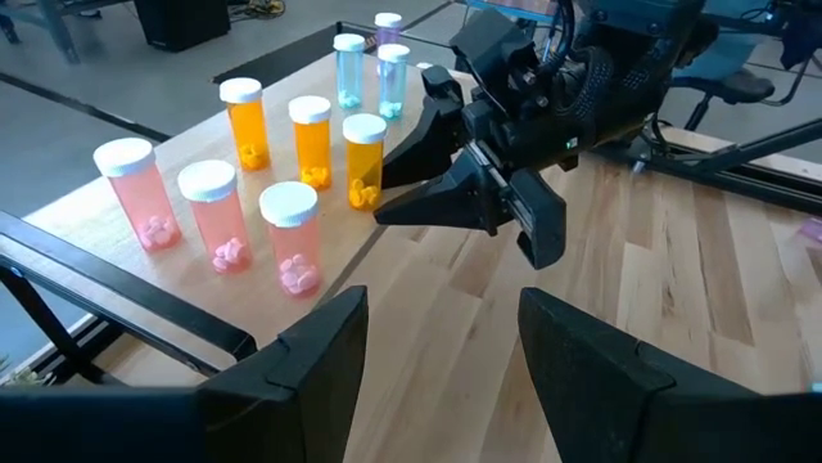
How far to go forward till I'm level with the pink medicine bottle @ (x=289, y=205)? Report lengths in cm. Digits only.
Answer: 9
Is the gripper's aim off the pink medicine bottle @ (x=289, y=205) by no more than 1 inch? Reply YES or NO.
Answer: NO
